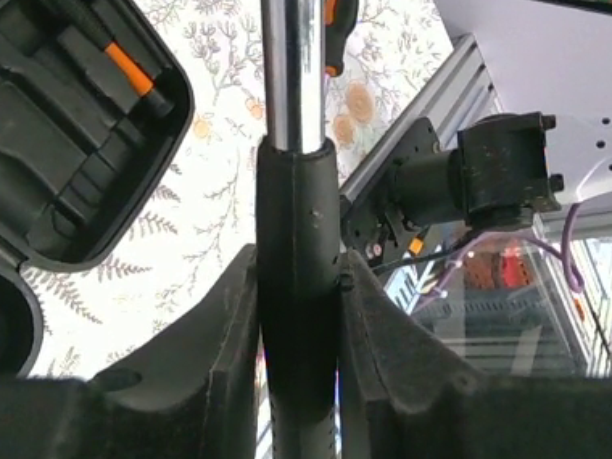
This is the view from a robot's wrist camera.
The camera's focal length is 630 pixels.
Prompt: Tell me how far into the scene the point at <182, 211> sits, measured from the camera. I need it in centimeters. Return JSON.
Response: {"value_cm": 38.5}

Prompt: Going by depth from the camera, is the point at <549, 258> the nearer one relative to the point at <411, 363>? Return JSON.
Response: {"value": false}

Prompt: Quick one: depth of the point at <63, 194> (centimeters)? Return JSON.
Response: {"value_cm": 31.1}

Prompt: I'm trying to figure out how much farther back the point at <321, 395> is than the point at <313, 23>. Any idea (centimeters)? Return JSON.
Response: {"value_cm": 2.7}

